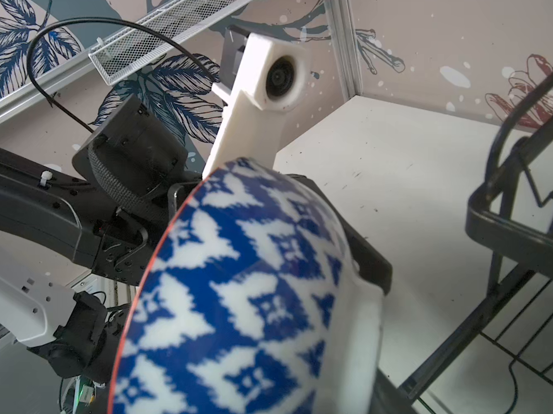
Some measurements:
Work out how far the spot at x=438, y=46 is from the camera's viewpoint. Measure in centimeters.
58.5 cm

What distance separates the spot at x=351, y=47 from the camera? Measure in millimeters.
744 mm

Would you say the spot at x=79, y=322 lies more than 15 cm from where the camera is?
yes

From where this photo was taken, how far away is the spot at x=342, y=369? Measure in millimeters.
67 mm

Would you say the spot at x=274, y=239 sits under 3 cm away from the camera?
no

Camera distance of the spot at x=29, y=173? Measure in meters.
0.216 m

